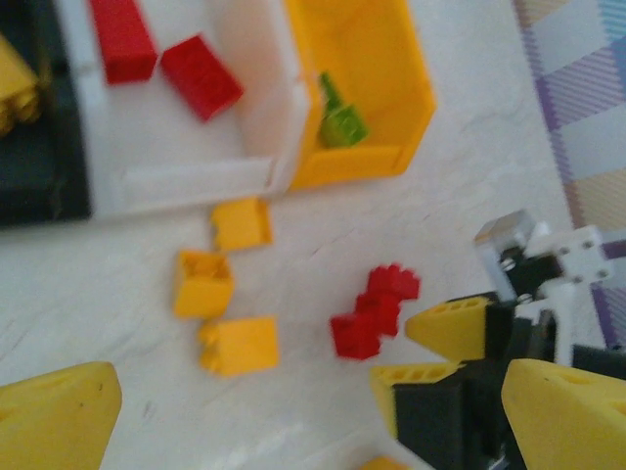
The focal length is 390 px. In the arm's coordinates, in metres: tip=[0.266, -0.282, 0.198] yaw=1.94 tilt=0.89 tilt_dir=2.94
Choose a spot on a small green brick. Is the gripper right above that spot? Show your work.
Small green brick: pixel (344, 129)
Spot straight below the gripper: (151, 357)
Error right in the picture ≈ 0.127 m
Error up in the picture ≈ 0.176 m
Picture right, in the arm's axes = (cos(yaw), sin(yaw)) = (cos(1.94), sin(1.94)) = (-0.361, 0.933)
Picture up, in the arm's axes = (-sin(yaw), cos(yaw)) = (-0.933, -0.361)
Move = error right × picture right + error up × picture up = 0.127 × (-0.361, 0.933) + 0.176 × (-0.933, -0.361) = (-0.210, 0.055) m
New position = tip + move = (0.266, -0.282) + (-0.210, 0.055) = (0.056, -0.227) m
Distance to move = √((-0.210)² + 0.055²) = 0.217 m
Lined up (within 0.02 m)? 0.217 ≥ 0.02, so no
